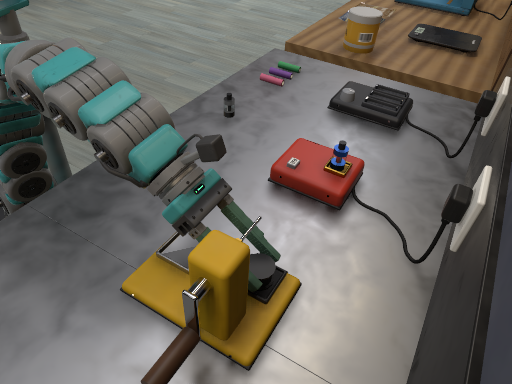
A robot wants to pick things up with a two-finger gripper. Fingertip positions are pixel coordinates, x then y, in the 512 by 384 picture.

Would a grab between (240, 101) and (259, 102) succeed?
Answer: No

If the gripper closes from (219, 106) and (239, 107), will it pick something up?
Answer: Yes

